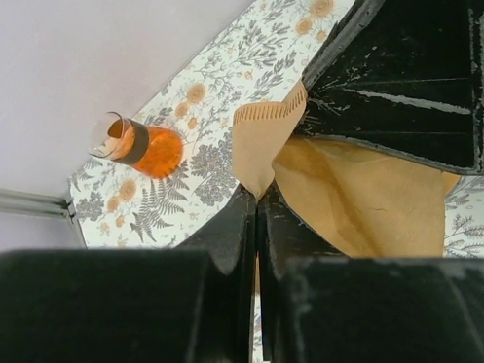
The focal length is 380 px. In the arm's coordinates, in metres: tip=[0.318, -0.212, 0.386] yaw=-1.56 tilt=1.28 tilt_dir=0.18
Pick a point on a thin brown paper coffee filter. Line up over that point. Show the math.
Thin brown paper coffee filter: at (375, 203)
Going straight down, the gripper lands at: (405, 249)
Error right in the image: about 0.036 m, after correcting for the viewing angle (in raw pixels, the point is left of the landing spot)
Error up in the image: about -0.003 m
Image right, in the arm's axes = (cos(yaw), sin(yaw)) = (cos(-1.56), sin(-1.56)) = (0.011, -1.000)
Image up, in the arm's axes = (-sin(yaw), cos(yaw)) = (1.000, 0.011)
Move = error right * image right + error up * image up = 0.036 * (0.011, -1.000) + (-0.003) * (1.000, 0.011) = (-0.003, -0.036) m
Target = tip + move = (0.318, -0.212) + (-0.003, -0.036) = (0.315, -0.248) m
Length of the move = sqrt((-0.003)^2 + (-0.036)^2) = 0.036 m
Lined up before moving (within 0.02 m)? 0.036 >= 0.02, so no
